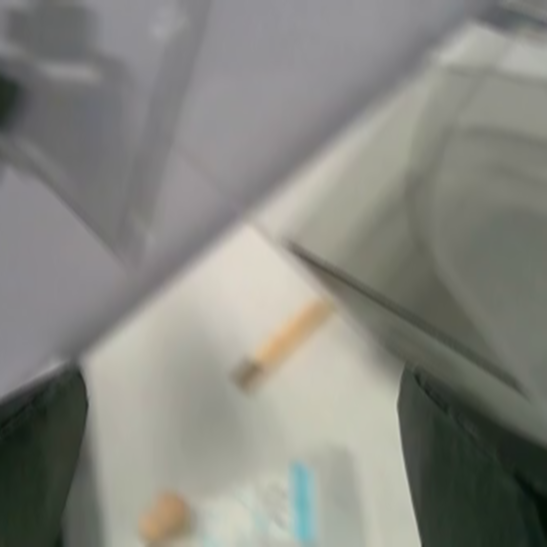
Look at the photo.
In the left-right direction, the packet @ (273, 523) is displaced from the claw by 0.8cm right.
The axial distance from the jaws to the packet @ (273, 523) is 10.3cm.
